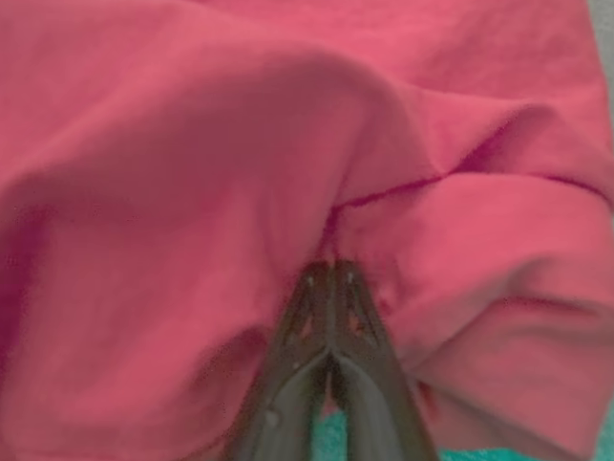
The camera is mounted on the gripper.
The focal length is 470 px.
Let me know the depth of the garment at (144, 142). Roughly 8.0 centimeters.
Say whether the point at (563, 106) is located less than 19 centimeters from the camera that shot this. Yep.
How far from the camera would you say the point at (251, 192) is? Roughly 9.0 centimeters.
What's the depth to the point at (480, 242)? Roughly 8.4 centimeters.
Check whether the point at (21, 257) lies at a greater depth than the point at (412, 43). Nope.
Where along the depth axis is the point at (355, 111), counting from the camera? Roughly 8.7 centimeters.
